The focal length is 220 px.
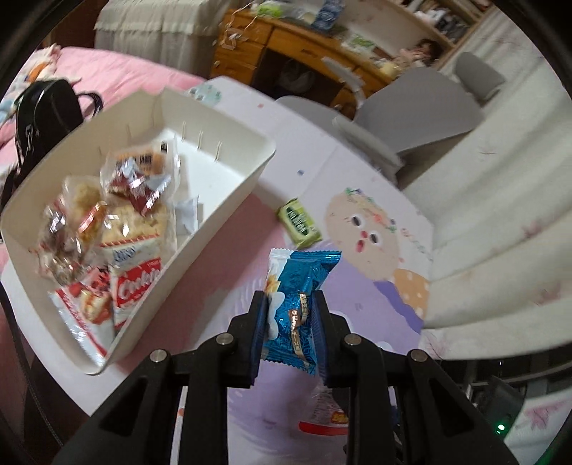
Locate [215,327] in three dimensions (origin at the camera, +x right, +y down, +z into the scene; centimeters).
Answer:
(-8.0, 9.8, 23.2)

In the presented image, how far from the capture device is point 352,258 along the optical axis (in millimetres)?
340

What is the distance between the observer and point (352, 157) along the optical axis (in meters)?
0.451

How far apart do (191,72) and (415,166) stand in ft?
4.659

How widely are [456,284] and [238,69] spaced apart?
4.822 feet

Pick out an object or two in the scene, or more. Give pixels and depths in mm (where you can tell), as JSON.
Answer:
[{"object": "crinkly blue foil snack packet", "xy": [298, 304], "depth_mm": 114}, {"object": "bench", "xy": [228, 282], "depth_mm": 259}, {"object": "white plastic bin", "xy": [222, 211]}]

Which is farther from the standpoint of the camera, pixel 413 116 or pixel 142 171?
pixel 413 116

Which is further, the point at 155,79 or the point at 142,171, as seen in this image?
the point at 155,79

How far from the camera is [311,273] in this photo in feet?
0.412

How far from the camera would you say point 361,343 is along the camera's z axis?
0.242 ft

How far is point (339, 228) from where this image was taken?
1.161 ft

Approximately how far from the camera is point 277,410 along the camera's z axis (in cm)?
21.3

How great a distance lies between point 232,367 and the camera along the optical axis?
67 mm

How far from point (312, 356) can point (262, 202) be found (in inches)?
9.92

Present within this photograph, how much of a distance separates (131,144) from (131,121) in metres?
0.041

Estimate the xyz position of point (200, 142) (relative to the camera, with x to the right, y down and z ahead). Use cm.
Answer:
(-13.3, -15.7, 30.3)

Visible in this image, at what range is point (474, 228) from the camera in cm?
34.7

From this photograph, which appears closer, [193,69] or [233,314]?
[233,314]
